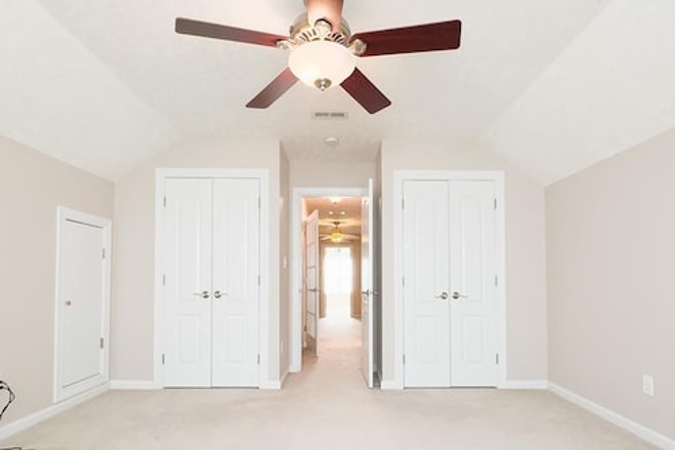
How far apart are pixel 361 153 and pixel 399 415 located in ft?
9.28

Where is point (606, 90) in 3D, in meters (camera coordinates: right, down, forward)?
(1.70, -0.85, 3.23)

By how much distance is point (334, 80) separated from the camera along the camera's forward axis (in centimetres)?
230

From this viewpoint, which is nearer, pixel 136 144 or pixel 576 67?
pixel 576 67

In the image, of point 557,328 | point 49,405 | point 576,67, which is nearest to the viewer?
point 576,67

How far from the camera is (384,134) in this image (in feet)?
16.3

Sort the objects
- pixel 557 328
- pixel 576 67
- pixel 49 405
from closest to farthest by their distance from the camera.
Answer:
pixel 576 67 < pixel 49 405 < pixel 557 328

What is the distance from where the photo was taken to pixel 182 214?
5152 millimetres

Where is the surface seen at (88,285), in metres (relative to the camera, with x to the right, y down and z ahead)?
(-2.24, 0.54, 4.64)

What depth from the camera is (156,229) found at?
5.12m

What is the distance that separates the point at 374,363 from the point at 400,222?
5.11 ft

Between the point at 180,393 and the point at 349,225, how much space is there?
9.05 m

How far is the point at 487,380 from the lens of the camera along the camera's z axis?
16.7 ft

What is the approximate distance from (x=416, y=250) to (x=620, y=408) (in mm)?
2148

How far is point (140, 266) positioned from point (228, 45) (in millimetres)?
2778

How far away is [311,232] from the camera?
24.8 ft

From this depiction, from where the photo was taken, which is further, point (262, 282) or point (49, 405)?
point (262, 282)

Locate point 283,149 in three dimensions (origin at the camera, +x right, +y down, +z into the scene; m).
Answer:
(-0.58, -0.81, 5.52)

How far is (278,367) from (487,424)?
205cm

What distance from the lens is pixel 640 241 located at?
11.8ft

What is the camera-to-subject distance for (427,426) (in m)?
3.83

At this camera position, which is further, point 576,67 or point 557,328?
point 557,328

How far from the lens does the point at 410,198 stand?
5164mm
